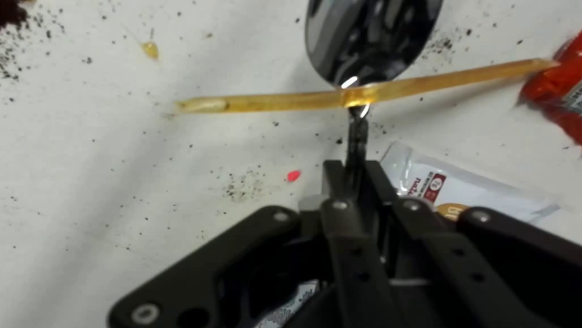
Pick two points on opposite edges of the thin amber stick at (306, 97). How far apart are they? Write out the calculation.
True size ≈ 15.9 cm
Edge pixels: (184, 112), (534, 72)
Apparent size = sqrt((534 - 184)^2 + (112 - 72)^2) = 352 px
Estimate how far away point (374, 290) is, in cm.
8.3
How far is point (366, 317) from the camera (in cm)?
7.4
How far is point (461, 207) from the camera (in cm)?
21.5
